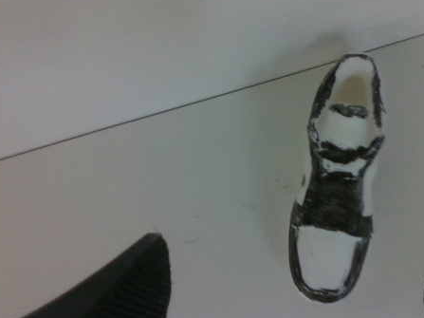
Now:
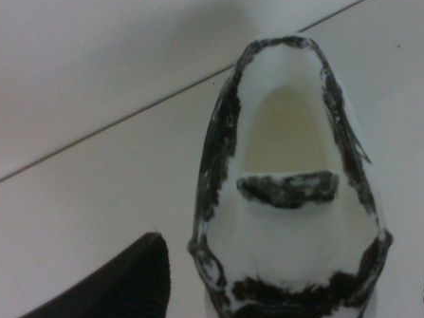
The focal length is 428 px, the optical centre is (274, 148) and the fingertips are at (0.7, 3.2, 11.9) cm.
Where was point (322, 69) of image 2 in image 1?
[373, 70]
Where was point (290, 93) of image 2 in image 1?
[358, 78]
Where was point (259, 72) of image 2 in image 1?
[346, 67]
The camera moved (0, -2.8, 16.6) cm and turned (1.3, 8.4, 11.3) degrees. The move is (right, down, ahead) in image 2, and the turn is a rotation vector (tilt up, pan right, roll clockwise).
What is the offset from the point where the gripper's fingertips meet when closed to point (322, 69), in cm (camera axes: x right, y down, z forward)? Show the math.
Match in image 1: (373, 70)
Lens distortion: small, but there's too little parallax to triangulate reliably
Estimated depth ≈ 12.6 cm
Right of the camera = (x − centre x) × depth ÷ focal length = (322 − 274) × 12.6 ÷ 428 = 1.4 cm
Down from the camera = (y − centre y) × depth ÷ focal length = (69 − 148) × 12.6 ÷ 428 = -2.3 cm
From the fingertips = (right, down, depth) − fingertips = (1.4, -2.3, 12.6) − (0.7, 3.2, 11.9) = (0.7, -5.5, 0.7) cm
Between the fingers? no
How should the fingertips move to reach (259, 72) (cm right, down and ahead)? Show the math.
Match in image 1: (346, 67)
Lens distortion: small
Corrected for the turn = (346, 67) rotated by (-1.3, -8.4, -11.3) degrees = (267, 72)
Parallax in x = 267 − 259 = 8 px, too small to triangulate
Estimated depth ≈ 12.5 cm
Right of the camera = (x − centre x) × depth ÷ focal length = (259 − 274) × 12.5 ÷ 428 = -0.4 cm
Down from the camera = (y − centre y) × depth ÷ focal length = (72 − 148) × 12.5 ÷ 428 = -2.2 cm
From the fingertips = (right, down, depth) − fingertips = (-0.4, -2.2, 12.5) − (0.7, 3.2, 11.9) = (-1.1, -5.4, 0.6) cm
Between the fingers? no
